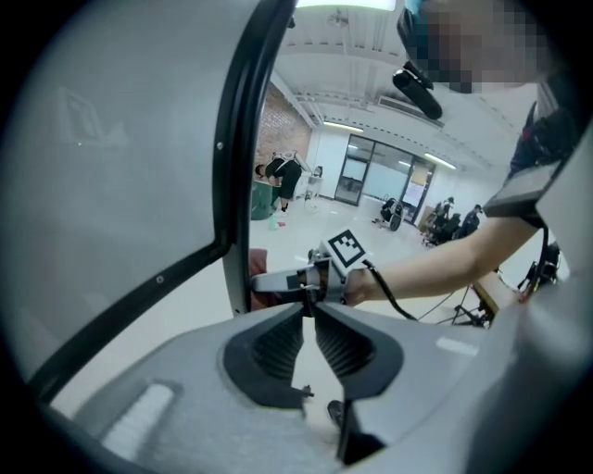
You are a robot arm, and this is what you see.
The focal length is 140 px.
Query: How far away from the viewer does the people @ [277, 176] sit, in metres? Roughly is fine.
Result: 2.0 meters
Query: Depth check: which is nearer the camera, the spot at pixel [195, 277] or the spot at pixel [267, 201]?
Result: the spot at pixel [195, 277]
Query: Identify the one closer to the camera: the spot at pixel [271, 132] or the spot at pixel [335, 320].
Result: the spot at pixel [335, 320]
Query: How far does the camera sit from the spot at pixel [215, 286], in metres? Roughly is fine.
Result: 0.8 meters
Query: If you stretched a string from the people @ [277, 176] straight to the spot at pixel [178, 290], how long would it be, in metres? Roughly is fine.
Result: 1.9 meters
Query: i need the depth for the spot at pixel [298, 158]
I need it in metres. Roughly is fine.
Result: 2.0 meters
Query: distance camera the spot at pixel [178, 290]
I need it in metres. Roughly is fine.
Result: 0.7 meters
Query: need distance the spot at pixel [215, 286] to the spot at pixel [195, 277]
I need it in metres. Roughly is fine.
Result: 0.2 meters
